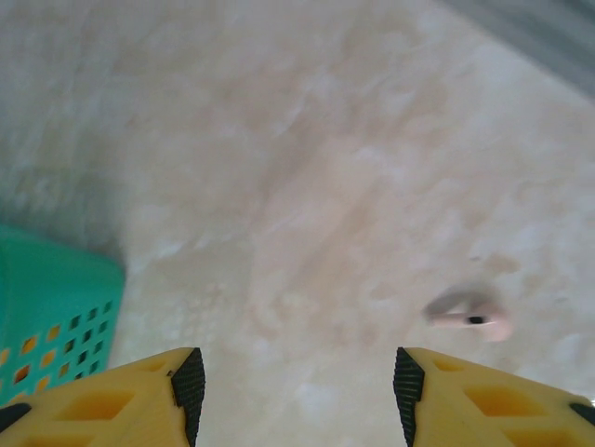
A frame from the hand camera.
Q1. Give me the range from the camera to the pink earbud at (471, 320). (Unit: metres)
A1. 0.157 m.

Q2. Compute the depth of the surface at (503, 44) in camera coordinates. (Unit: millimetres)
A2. 169 mm.

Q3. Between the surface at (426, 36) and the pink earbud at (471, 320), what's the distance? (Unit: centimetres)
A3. 13.4 cm.

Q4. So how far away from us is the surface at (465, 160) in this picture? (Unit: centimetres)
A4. 17.0 cm.

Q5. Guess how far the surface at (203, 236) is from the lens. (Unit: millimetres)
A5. 196 mm.

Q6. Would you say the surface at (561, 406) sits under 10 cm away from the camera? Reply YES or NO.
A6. YES.

